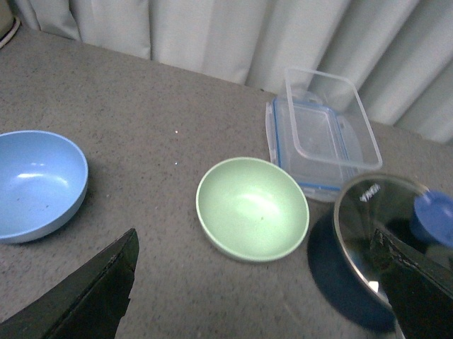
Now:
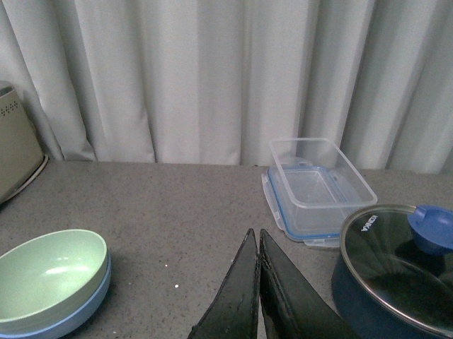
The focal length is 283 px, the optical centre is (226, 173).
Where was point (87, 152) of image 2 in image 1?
[70, 28]
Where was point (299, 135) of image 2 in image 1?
[318, 68]
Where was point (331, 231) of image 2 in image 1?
[323, 183]
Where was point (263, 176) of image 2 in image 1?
[268, 105]
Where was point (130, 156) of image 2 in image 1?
[122, 45]
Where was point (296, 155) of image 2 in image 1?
[308, 89]
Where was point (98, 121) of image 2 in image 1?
out of view
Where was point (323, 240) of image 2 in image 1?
[313, 191]
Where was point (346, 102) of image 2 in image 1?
[385, 41]
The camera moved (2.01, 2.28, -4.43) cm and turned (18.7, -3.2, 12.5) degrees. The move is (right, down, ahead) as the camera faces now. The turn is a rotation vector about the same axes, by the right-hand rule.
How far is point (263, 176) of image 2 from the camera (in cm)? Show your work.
Same point in image 1: (268, 105)
Lens distortion: small
With the camera's turn undone = (268, 105) rotated by (-18.7, 3.2, -12.5) degrees = (277, 189)
Shift in x = 277 - 263 = 14 px
Pixels from centre = 277 - 226 = 51 px
Depth = (focal length * move right - pixels from centre * move ahead) / shift = (283 * 2.01 - 51 * (-4.43)) / 14 = (568.83 - (-225.93)) / 14 = 794.76 / 14 = 56.8 cm
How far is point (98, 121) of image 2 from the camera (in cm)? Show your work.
Same point in image 1: out of view, so can't triangulate
Depth ~ 58.5 cm
